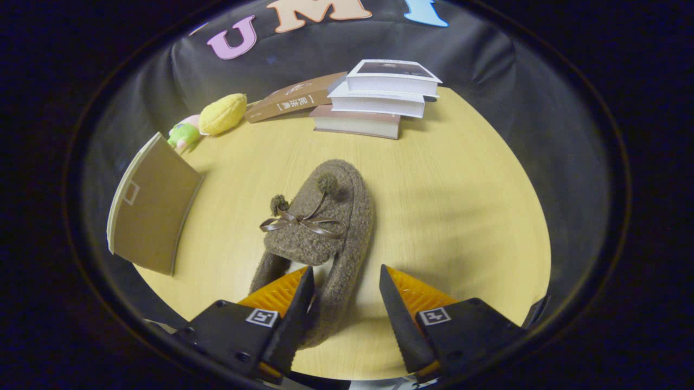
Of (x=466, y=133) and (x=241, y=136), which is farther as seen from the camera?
(x=241, y=136)

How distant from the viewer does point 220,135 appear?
400mm

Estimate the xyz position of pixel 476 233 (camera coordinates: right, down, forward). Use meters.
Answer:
(0.168, 0.048, 0.192)

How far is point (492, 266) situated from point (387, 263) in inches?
5.77

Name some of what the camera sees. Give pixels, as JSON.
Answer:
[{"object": "fuzzy brown bow-tied slipper", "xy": [320, 233]}]

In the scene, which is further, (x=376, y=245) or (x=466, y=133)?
(x=466, y=133)

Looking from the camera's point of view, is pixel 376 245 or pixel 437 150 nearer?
pixel 376 245

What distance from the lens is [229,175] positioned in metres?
0.307

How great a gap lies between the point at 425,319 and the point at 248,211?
28.5cm

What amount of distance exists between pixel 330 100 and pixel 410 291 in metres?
0.373

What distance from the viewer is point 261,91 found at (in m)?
0.595

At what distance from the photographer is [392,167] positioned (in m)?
0.263

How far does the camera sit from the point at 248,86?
552 mm

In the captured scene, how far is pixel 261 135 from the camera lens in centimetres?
35.3

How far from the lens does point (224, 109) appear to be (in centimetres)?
33.8

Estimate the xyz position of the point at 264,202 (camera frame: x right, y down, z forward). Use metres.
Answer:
(-0.139, 0.001, 0.262)

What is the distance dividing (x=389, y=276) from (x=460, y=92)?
78.3cm

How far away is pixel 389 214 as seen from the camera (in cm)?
22.5
